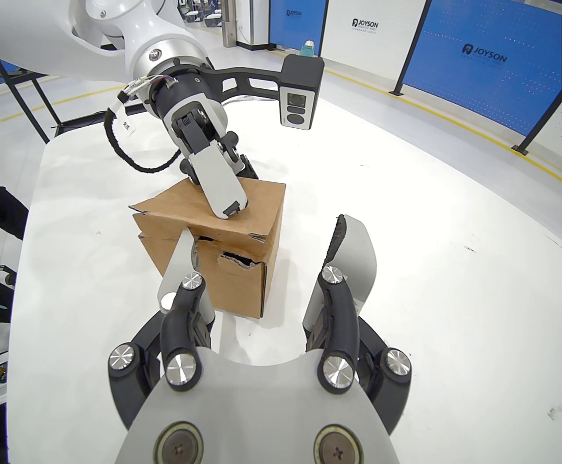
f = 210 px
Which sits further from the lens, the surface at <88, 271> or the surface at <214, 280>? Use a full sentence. Of the two, the surface at <214, 280> and the surface at <88, 271>, the farther is the surface at <88, 271>.
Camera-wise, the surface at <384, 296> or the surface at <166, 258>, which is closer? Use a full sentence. Depth-wise, of the surface at <384, 296> and the surface at <166, 258>, the nearer is the surface at <166, 258>.
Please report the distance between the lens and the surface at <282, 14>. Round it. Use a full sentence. Seen from the camera, the surface at <282, 14> lies at a depth of 2.80 m.
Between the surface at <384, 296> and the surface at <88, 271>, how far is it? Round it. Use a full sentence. A string stretched from the surface at <88, 271> to the surface at <384, 296> would measure 0.29 m.
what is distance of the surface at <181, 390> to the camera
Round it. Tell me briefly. The surface at <181, 390> is at a depth of 0.05 m.
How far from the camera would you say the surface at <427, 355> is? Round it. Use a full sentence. The estimated depth of the surface at <427, 355> from the camera is 0.16 m.
